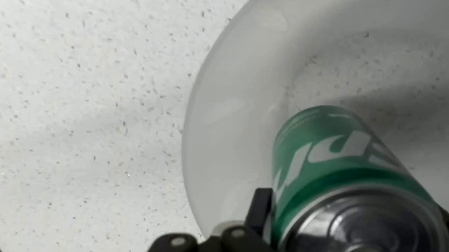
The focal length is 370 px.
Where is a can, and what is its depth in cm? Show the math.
Location: (359, 224)
Opposite edges: (274, 193), (434, 200)
Apparent size = sqrt((434 - 274)**2 + (200 - 193)**2) = 160 px
Actual size ~ 5.4 cm
Distance from the camera = focal length * actual size / apparent size = 370 * 5.4 / 160 = 12.5 cm
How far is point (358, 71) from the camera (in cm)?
23.5
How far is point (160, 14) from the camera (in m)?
0.231
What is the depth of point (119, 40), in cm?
24.1
